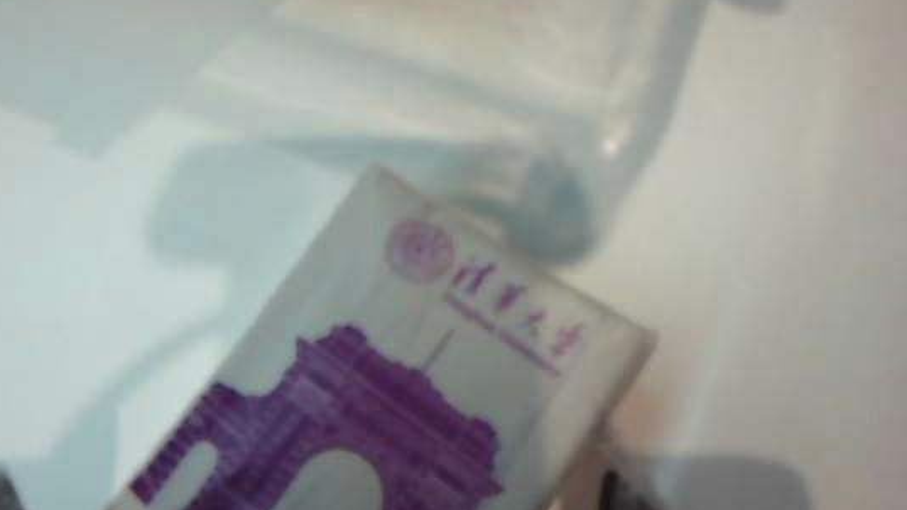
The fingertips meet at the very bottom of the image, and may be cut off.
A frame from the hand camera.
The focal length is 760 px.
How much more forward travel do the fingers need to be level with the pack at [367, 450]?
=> 8 mm.
